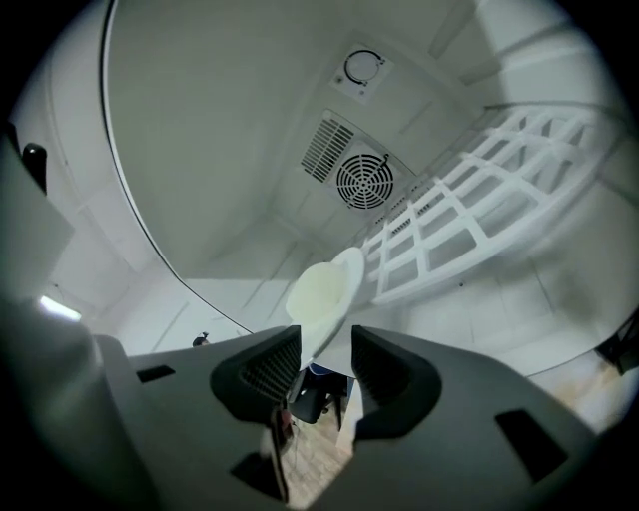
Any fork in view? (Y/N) N
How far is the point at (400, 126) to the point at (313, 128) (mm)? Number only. 115
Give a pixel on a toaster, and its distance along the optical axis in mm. no toaster in this image
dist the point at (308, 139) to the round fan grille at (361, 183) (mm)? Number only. 101
